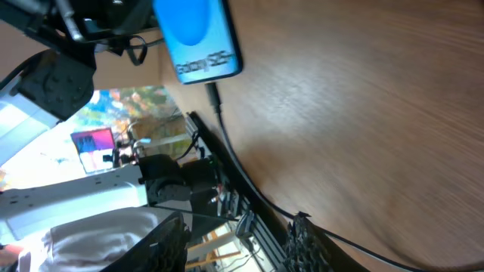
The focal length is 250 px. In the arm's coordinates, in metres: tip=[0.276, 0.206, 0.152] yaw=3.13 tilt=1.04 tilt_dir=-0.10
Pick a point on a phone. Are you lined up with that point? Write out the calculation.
Phone: pixel (193, 20)
Where the gripper would land if lowered vertically: (440, 145)
Error right in the image ≈ -0.107 m
Error up in the image ≈ 0.082 m
Image right, in the arm's axes = (cos(yaw), sin(yaw)) = (cos(3.13), sin(3.13)) = (-1.000, 0.012)
Image up, in the arm's axes = (-sin(yaw), cos(yaw)) = (-0.012, -1.000)
Move = error right × image right + error up × image up = -0.107 × (-1.000, 0.012) + 0.082 × (-0.012, -1.000) = (0.106, -0.083) m
New position = tip + move = (0.276, 0.206) + (0.106, -0.083) = (0.382, 0.123) m
Distance to move = √(0.106² + (-0.083)²) = 0.135 m
Lined up (within 0.02 m)? 0.135 ≥ 0.02, so no
